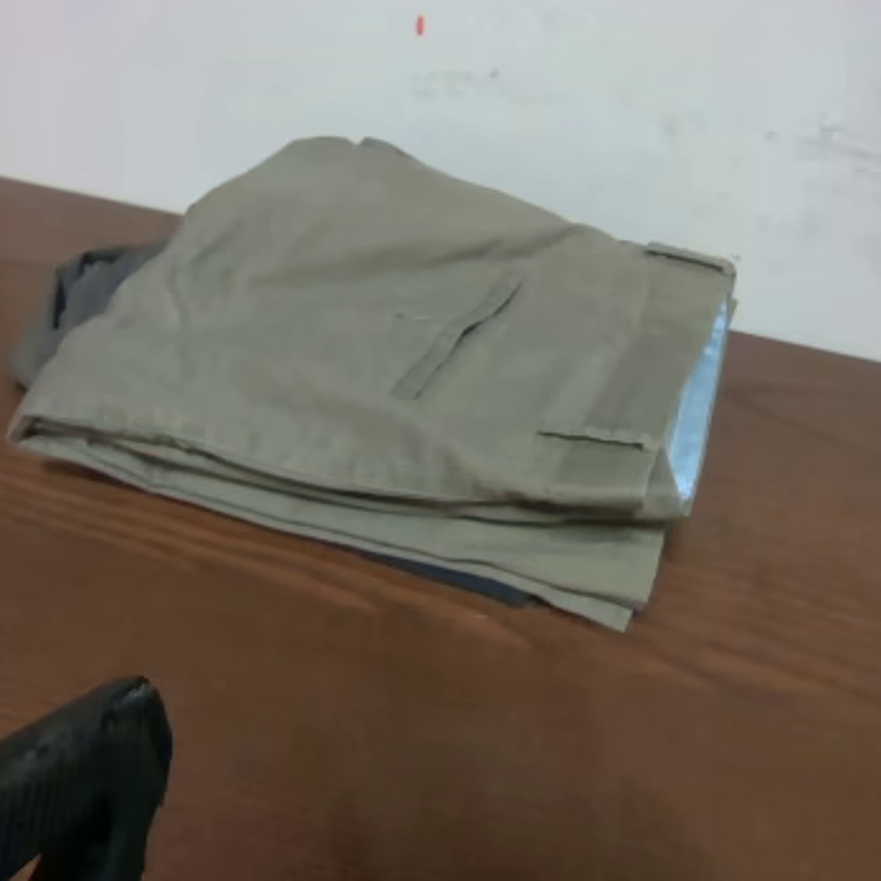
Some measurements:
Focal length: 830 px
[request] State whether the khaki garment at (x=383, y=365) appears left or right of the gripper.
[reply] left
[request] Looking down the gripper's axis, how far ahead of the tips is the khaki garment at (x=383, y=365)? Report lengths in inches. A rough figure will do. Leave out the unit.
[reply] 11
